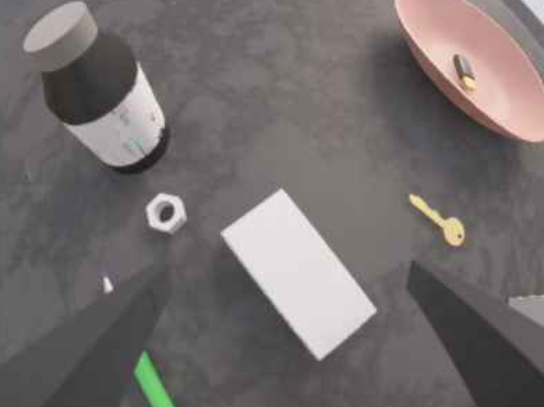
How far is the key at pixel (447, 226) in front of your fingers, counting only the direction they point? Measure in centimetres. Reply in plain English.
Moving straight along its axis, the tool tip reaches the level of the key at pixel (447, 226) after 5.5 centimetres.
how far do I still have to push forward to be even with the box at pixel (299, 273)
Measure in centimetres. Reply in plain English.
The approach-axis offset between the TCP and the box at pixel (299, 273) is 1.7 centimetres.
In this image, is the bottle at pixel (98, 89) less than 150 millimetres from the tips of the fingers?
Yes.
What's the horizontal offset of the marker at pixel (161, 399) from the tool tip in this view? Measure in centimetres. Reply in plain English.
The left/right gap between the gripper fingers and the marker at pixel (161, 399) measures 6.6 centimetres to the left.
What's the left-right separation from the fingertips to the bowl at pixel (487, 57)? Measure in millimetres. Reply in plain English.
The side-to-side move that centers the gripper on the bowl at pixel (487, 57) is 231 millimetres to the right.
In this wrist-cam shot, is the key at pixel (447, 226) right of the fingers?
Yes.
